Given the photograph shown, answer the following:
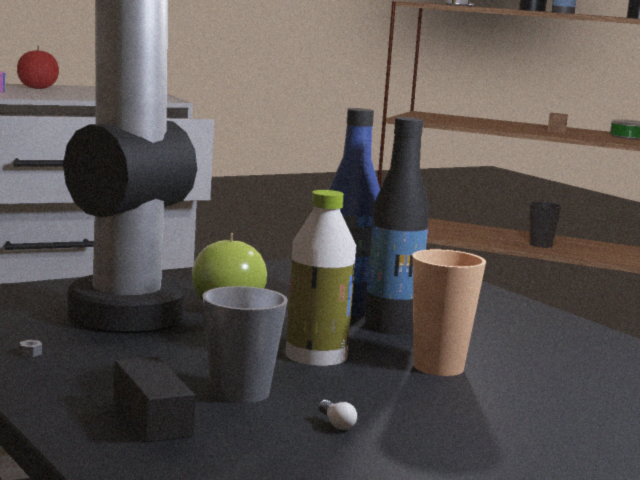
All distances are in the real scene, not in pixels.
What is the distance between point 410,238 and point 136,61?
33.9cm

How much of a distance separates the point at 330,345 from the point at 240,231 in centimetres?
384.6

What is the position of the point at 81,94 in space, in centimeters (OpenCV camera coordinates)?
(-47.0, -28.7, 223.4)

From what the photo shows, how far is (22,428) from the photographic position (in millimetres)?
909

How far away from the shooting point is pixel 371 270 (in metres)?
1.23

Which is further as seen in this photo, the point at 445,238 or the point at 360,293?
the point at 445,238

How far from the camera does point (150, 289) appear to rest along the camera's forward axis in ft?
3.91

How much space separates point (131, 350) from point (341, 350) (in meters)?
0.21

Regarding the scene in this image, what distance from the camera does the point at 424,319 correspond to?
109.7 cm

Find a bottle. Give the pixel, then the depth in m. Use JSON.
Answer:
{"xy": [321, 285], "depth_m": 1.093}

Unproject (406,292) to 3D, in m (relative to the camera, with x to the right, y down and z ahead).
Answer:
(0.093, 0.056, 1.218)

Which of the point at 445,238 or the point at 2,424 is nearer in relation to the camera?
the point at 2,424

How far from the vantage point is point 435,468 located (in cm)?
88.8

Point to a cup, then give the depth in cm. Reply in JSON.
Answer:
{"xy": [444, 308], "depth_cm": 108.4}

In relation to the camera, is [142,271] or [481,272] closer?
[481,272]

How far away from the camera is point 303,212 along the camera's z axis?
5.45 metres

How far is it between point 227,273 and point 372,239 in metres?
0.16

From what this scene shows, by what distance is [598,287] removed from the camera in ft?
14.43

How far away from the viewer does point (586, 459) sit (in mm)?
927
